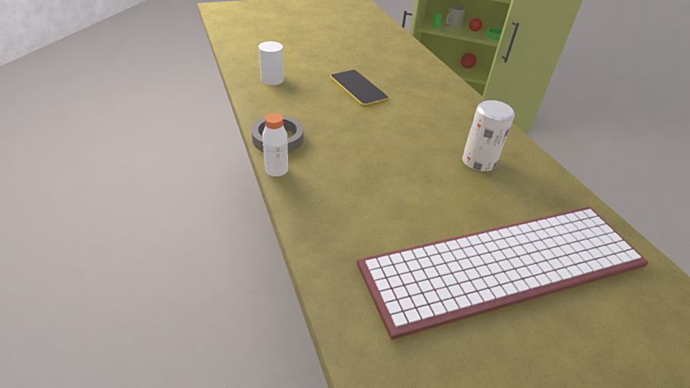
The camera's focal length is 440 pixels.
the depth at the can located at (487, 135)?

31.0 inches.

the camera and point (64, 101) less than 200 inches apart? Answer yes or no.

Yes.

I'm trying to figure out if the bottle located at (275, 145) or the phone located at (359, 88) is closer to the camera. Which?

The bottle.

